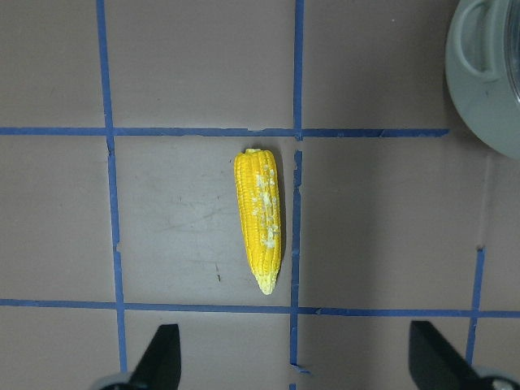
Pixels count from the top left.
### How close are the fingertips to the corn at pixel (255,166), distance-wise? (Unit: millimetres)
303

